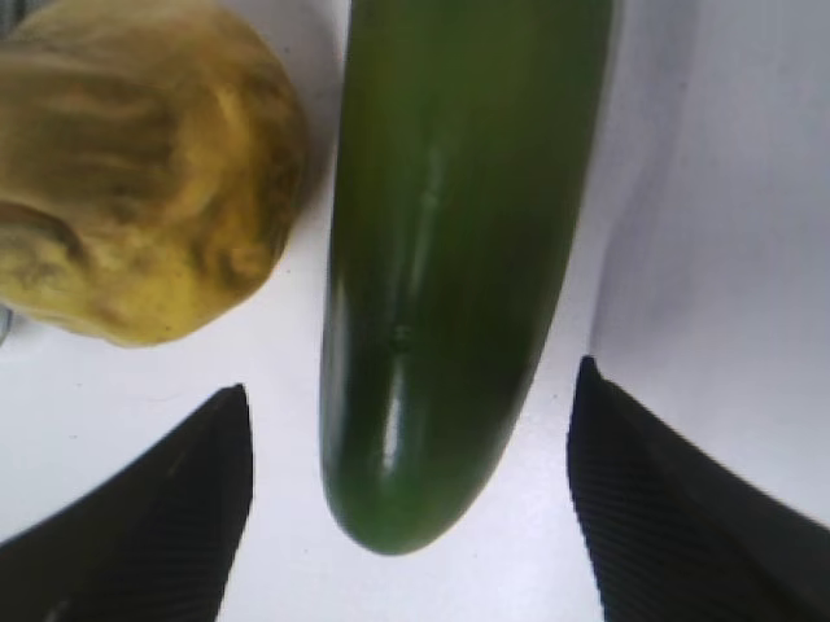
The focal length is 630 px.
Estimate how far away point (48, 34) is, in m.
0.101
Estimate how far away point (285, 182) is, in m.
0.127
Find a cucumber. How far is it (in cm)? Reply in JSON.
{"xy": [471, 97], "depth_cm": 10.1}
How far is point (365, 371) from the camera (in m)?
0.116
